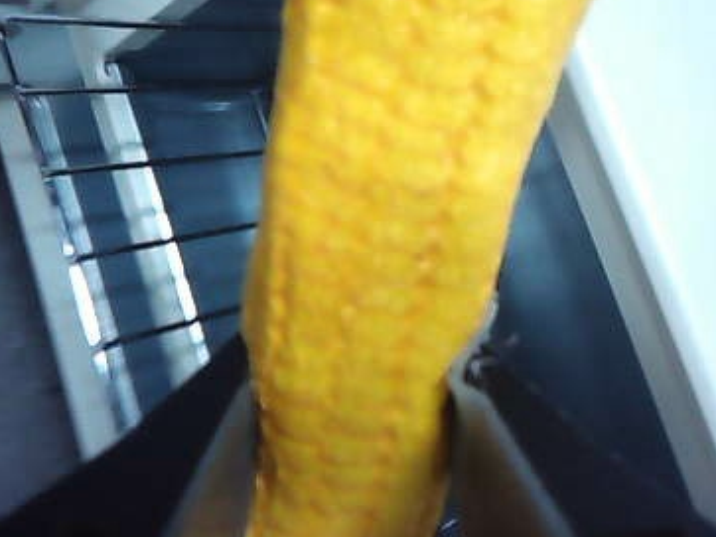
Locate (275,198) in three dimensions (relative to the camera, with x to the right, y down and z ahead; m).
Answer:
(-0.010, -0.008, 0.104)

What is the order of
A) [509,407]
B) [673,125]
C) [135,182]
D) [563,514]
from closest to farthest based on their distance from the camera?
[563,514] < [509,407] < [673,125] < [135,182]

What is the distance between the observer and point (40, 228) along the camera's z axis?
0.273 meters

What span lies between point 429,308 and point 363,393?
0.55 inches

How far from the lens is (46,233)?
10.65 inches

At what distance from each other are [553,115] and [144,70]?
0.524 ft

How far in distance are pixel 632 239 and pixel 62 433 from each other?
0.646ft

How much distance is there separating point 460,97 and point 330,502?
0.057 metres

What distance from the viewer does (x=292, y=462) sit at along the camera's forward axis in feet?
0.386

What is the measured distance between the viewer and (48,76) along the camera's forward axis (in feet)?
0.921

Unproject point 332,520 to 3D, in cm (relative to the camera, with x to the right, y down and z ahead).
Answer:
(-0.3, 3.3, 12.0)

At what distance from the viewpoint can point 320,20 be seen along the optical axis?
0.306ft

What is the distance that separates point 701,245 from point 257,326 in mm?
127

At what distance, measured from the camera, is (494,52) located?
0.092 metres

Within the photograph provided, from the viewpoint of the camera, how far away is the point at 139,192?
0.963 ft

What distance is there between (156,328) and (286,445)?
17.8 cm

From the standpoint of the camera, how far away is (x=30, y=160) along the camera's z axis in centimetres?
27.2

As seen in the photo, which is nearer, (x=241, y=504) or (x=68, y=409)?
(x=241, y=504)

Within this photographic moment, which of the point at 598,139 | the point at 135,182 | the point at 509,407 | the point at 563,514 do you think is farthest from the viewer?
the point at 135,182

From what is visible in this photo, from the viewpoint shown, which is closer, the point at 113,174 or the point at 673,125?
the point at 673,125

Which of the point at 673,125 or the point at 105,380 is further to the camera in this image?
the point at 105,380

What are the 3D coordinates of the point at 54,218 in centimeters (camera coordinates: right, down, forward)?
(-9.3, -1.6, 27.3)

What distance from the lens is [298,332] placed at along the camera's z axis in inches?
4.27
